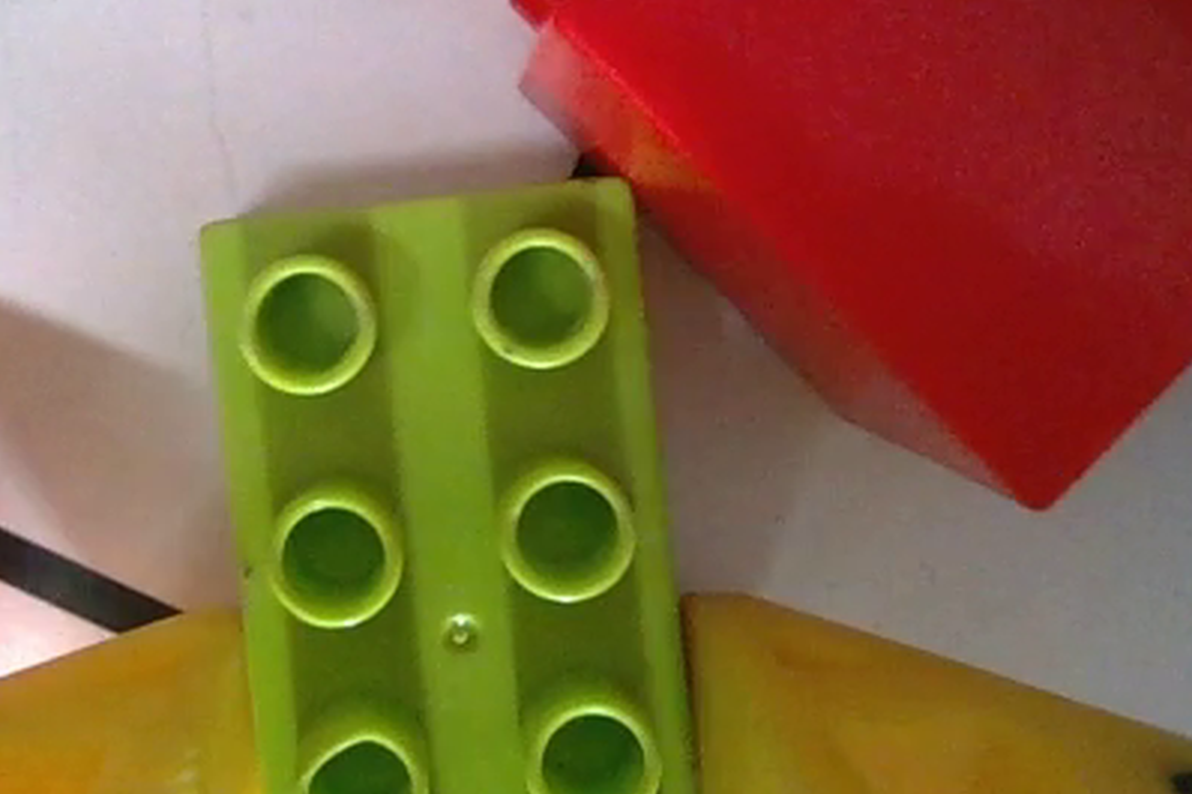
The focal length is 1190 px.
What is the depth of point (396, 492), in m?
0.083
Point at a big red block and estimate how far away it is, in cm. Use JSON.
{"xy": [950, 61], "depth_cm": 6.3}
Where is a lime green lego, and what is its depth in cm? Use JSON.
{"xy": [429, 364], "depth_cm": 8.3}
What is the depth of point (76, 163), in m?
0.094
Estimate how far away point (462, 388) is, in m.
0.083
